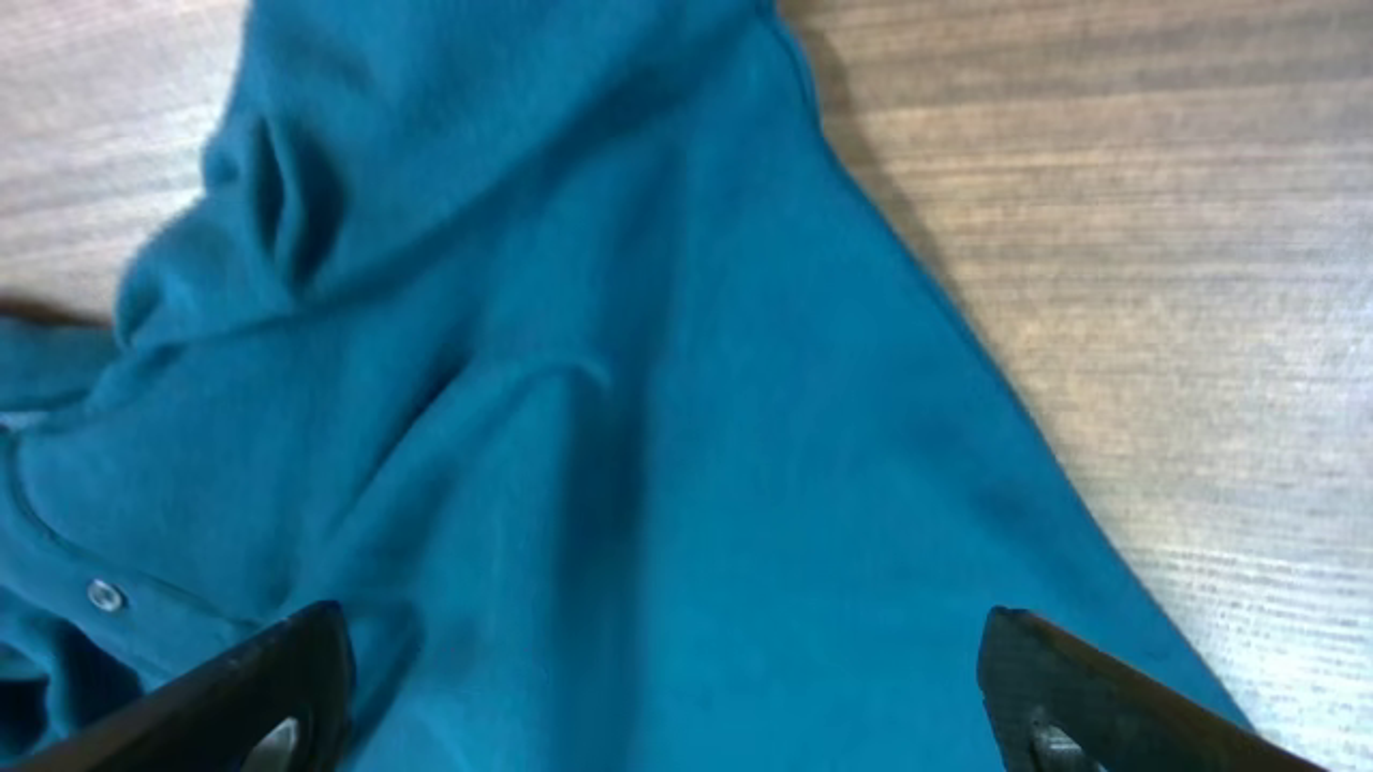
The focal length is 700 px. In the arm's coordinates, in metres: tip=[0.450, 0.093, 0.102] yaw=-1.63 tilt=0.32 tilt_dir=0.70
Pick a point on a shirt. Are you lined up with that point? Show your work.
Shirt: pixel (537, 384)
Where the gripper would land: (767, 434)
Gap right in the picture ≈ -0.067 m
Gap up in the picture ≈ 0.012 m
Picture right, in the arm's axes = (cos(yaw), sin(yaw)) = (cos(-1.63), sin(-1.63)) = (-0.059, -0.998)
Picture up, in the arm's axes = (-sin(yaw), cos(yaw)) = (0.998, -0.059)
Move = gap right × picture right + gap up × picture up = -0.067 × (-0.059, -0.998) + 0.012 × (0.998, -0.059) = (0.016, 0.066) m
New position = tip + move = (0.450, 0.093) + (0.016, 0.066) = (0.466, 0.159) m
Length of the move = √(0.016² + 0.066²) = 0.068 m
Lined up (within 0.02 m)? 0.068 ≥ 0.02, so no
